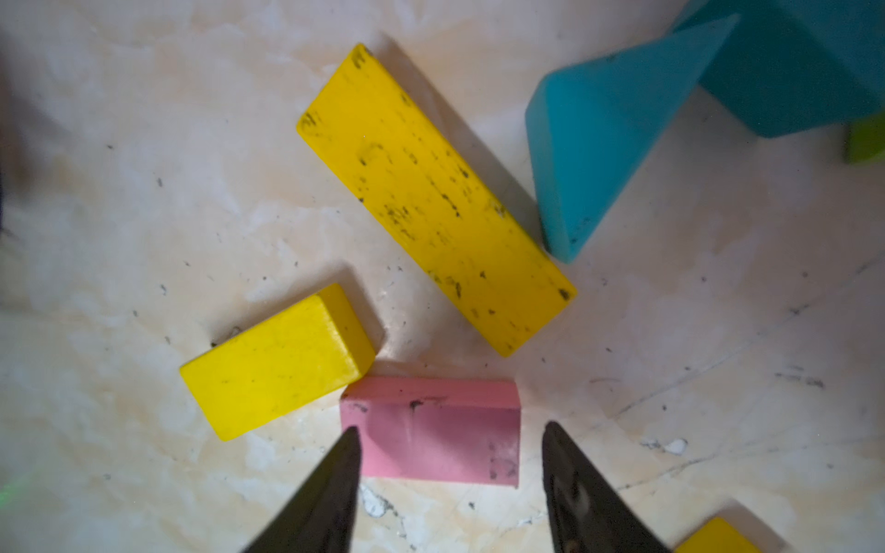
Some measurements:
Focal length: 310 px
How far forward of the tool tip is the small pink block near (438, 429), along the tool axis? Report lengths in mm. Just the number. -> 6
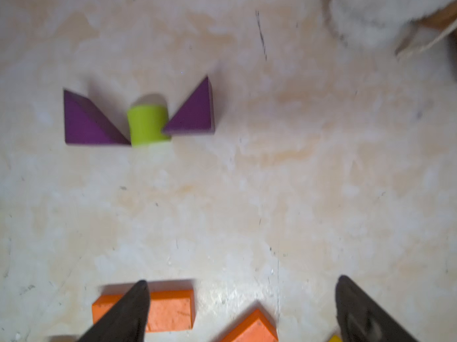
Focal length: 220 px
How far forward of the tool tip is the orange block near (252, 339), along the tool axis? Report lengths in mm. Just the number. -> 55
